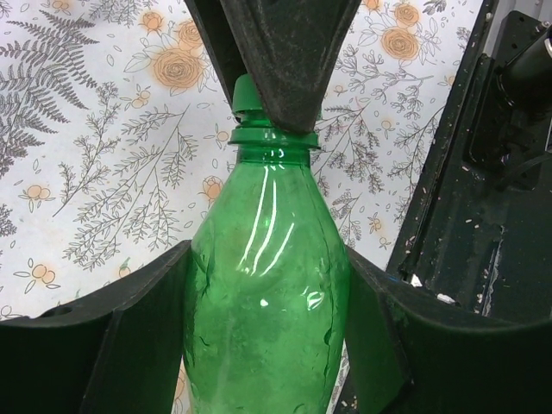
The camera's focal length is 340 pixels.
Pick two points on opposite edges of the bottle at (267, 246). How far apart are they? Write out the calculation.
Physical size ≈ 5.3 cm
Edges: (193, 242), (346, 251)
Size in pixels = √((346 - 193)² + (251 - 242)²) = 153 px
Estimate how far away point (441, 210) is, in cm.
29.6
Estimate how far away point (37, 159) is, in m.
0.259
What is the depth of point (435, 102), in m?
0.322
